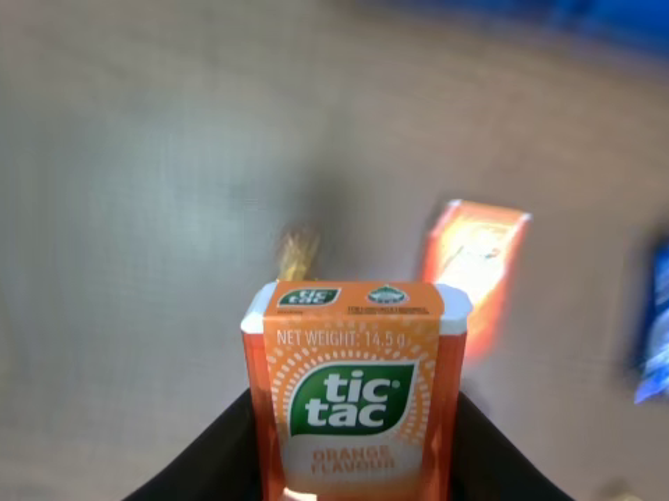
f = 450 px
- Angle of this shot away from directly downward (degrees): 8
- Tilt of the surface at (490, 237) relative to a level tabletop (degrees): 0
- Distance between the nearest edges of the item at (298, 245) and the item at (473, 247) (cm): 4.6
